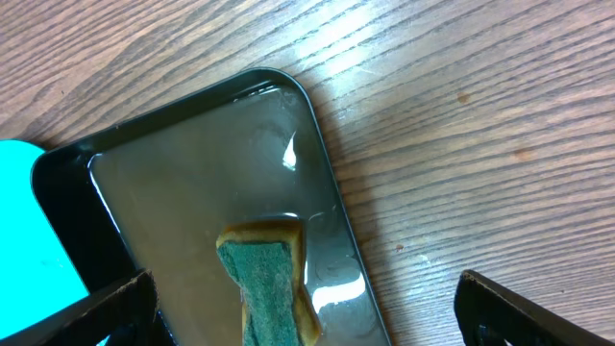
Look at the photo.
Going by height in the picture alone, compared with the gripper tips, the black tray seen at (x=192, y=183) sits higher.
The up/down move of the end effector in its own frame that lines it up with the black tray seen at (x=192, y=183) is 2.7 cm down.
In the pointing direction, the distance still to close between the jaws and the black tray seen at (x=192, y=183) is 12.2 cm.
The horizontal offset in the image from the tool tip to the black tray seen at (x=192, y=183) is 7.9 cm to the left.
